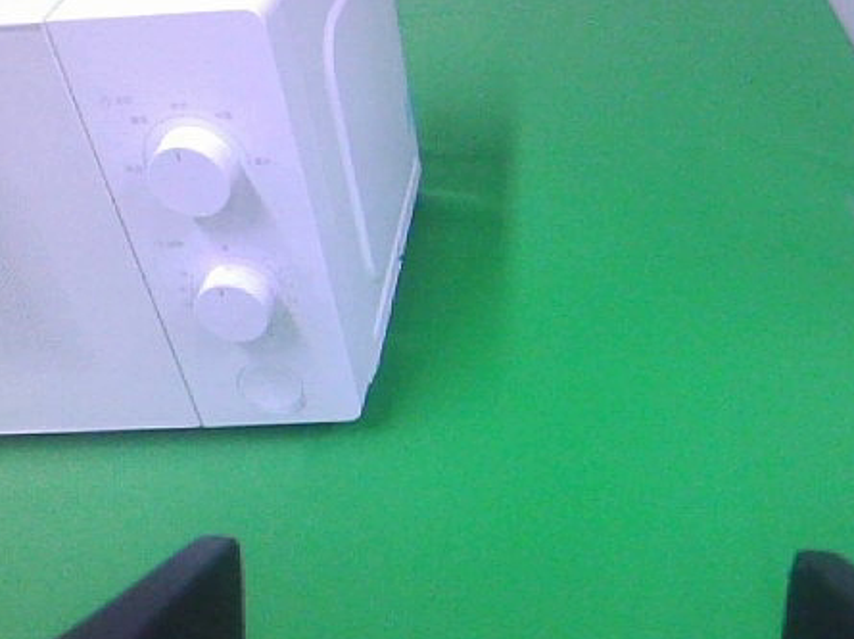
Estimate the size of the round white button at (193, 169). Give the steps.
True size ~ 4.0 cm
Edges: (173, 210), (213, 131)
Size in the image = sqrt((213 - 173)**2 + (210 - 131)**2) = 89 px
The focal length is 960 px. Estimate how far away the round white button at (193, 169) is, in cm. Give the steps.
Distance = focal length * true size / size in the image = 960 * 4.0 / 89 = 43.1 cm
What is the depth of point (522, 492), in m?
0.51
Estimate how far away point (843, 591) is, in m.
0.11
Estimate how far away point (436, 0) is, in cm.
106.0
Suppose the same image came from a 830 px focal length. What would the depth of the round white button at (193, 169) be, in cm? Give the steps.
Distance = focal length * true size / size in the image = 830 * 4.0 / 89 = 37.3 cm
